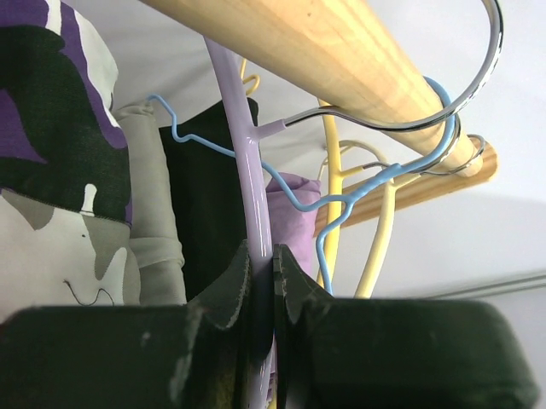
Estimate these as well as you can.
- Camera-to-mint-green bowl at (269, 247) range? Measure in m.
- I can't tell, because I don't see any mint-green bowl.
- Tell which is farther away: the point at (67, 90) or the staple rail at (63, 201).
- I don't see the staple rail anywhere in the frame.
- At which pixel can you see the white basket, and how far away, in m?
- This photo doesn't show any white basket.
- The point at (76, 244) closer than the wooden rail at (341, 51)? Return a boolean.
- False
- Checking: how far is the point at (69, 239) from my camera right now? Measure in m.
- Roughly 0.145 m.
